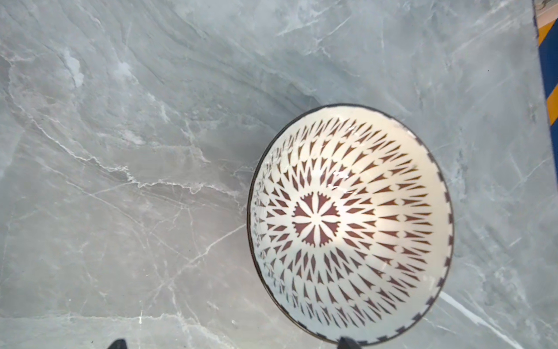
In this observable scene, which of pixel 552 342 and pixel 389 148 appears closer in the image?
pixel 389 148

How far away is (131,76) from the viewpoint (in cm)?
19.0

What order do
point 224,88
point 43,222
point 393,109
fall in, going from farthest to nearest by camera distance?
point 393,109 → point 224,88 → point 43,222

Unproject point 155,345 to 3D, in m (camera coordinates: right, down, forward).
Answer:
(-0.077, 0.099, 0.170)

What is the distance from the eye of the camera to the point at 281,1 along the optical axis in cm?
23.4

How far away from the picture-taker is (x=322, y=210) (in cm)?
20.4

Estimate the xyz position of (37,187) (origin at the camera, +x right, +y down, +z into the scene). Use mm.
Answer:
(-149, 8, 162)

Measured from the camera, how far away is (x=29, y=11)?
17.5cm

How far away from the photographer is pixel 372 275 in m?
0.191

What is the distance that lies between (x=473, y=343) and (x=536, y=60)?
0.762 ft

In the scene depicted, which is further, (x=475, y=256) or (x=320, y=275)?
(x=475, y=256)

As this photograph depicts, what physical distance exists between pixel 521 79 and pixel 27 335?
0.411 meters

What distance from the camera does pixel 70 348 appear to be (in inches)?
6.11

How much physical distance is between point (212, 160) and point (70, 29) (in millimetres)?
125

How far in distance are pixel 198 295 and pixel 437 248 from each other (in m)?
0.141

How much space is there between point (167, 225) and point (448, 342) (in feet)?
0.707

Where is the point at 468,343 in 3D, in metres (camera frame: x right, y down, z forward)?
(0.135, 0.116, 0.238)

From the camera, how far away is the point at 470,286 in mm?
246

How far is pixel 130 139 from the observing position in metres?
0.184

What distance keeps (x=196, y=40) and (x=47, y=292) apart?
0.182 metres

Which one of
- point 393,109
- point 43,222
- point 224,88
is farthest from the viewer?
point 393,109

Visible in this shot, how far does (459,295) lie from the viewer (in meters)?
0.242

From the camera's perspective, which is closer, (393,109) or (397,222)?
(397,222)
